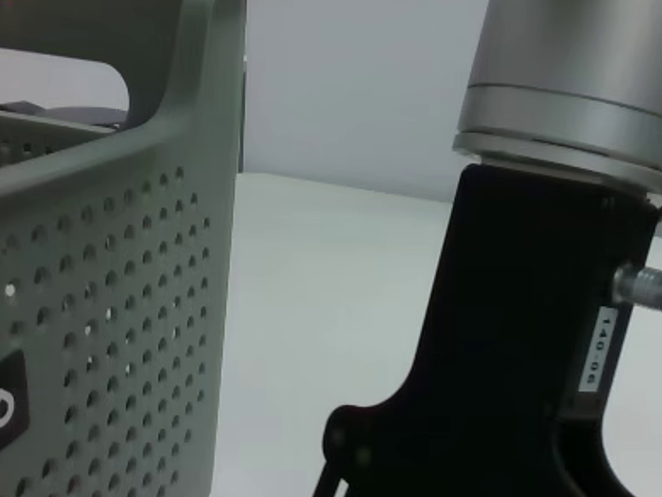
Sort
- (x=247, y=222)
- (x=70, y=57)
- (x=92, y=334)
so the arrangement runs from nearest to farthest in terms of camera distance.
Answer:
(x=92, y=334)
(x=70, y=57)
(x=247, y=222)

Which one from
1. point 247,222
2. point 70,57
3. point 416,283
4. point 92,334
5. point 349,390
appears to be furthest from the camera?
point 247,222

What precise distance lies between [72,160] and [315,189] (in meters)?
0.607

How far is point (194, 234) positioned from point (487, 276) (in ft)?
0.387

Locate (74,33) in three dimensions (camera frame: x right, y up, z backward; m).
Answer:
(-0.095, 0.079, -0.385)

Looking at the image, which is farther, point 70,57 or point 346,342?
point 346,342

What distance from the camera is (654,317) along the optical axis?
23.82 inches

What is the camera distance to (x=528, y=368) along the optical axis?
223 mm

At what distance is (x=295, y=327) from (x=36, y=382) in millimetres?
316

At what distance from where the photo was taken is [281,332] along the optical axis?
21.55 inches

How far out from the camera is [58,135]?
0.400 metres

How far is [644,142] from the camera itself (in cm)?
21.9

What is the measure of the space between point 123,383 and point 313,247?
41.1 centimetres

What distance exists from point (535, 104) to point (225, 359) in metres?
0.313

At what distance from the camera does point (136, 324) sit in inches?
11.38

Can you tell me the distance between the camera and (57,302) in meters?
0.247

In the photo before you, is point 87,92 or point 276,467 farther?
point 87,92

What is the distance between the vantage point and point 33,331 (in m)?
0.240

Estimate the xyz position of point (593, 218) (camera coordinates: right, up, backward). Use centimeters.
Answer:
(5.5, 0.6, -21.8)

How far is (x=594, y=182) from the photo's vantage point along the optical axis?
0.722 feet

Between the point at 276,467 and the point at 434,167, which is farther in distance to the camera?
the point at 434,167

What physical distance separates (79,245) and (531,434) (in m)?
0.116

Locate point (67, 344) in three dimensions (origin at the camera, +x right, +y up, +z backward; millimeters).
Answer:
(-66, -24, -259)
